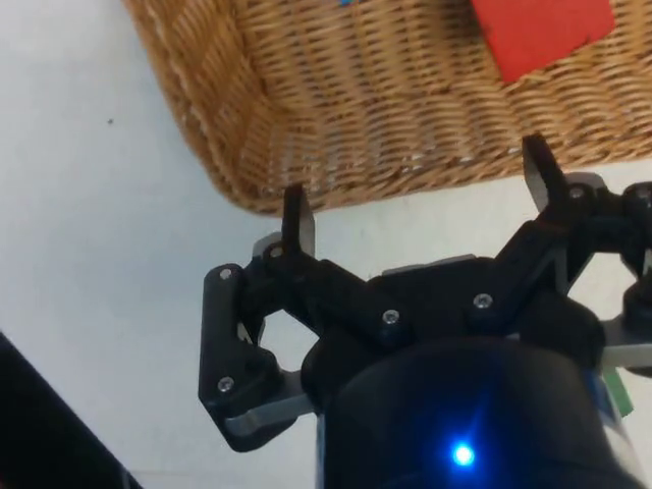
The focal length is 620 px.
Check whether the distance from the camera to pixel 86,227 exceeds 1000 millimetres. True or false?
False

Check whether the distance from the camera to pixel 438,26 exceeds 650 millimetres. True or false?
False

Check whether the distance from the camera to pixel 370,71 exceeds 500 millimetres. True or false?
False

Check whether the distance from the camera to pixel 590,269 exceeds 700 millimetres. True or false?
False

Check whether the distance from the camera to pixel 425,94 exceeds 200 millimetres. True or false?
True

